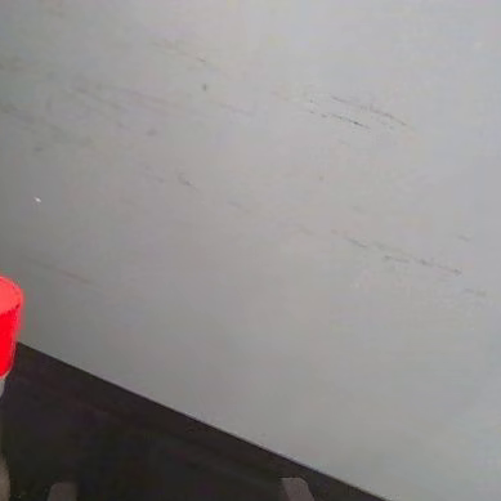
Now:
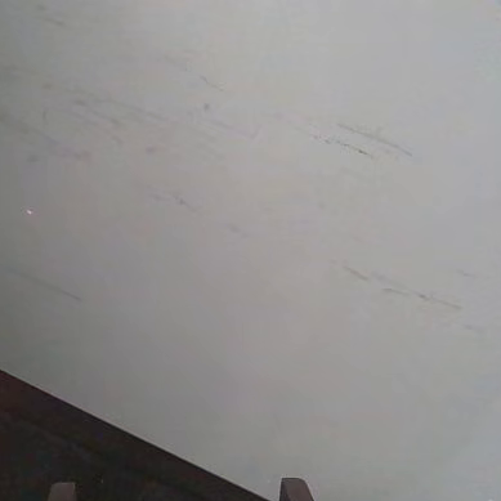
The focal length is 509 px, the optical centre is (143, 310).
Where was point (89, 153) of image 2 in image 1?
[93, 139]
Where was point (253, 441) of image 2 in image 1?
[263, 413]
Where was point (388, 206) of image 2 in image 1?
[385, 176]
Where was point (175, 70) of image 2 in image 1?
[173, 53]
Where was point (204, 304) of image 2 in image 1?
[210, 281]
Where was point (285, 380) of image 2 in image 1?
[292, 352]
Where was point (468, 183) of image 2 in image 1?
[462, 149]
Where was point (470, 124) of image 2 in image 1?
[462, 90]
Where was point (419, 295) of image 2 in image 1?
[419, 262]
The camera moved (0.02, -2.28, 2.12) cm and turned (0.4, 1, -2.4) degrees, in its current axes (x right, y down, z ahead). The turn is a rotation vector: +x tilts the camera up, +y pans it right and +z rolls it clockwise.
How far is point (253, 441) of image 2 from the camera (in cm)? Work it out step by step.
Match in image 1: (263, 413)
Lens distortion: small
With the camera's turn undone = (263, 413) rotated by (-0.4, -1, 2.4) degrees = (249, 421)
Disparity in y = 421 − 441 = -20 px
Pixels from centre = 421 − 310 = 111 px
Depth = (focal length × move down − pixels from centre × move ahead) ÷ disparity = (509 × (-2.28) − 111 × 2.12) ÷ (-20) = (-1160.52 − 235.32) ÷ (-20) = -1395.84 ÷ (-20) = 69.8 cm
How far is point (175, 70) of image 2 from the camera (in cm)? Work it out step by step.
Match in image 1: (173, 53)
Lens distortion: small
With the camera's turn undone = (173, 53) rotated by (-0.4, -1, 2.4) degrees = (175, 59)
Disparity in y = 59 − 70 = -11 px
Pixels from centre = 59 − 310 = -251 px
Depth = (focal length × move down − pixels from centre × move ahead) ÷ disparity = (509 × (-2.28) − (-251) × 2.12) ÷ (-11) = (-1160.52 − (-532.12)) ÷ (-11) = -628.4 ÷ (-11) = 57.1 cm
